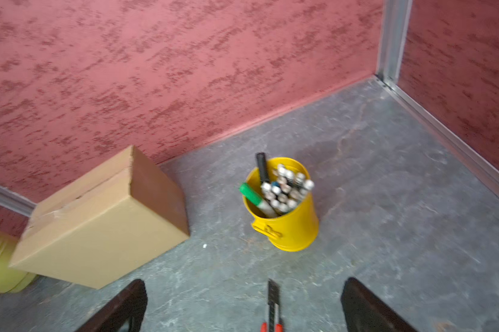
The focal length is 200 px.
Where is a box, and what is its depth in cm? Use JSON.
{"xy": [112, 220], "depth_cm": 32.2}
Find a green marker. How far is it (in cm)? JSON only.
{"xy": [249, 193], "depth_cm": 28.0}
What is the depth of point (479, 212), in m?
0.27
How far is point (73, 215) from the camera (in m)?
0.33
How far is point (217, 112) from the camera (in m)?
0.55
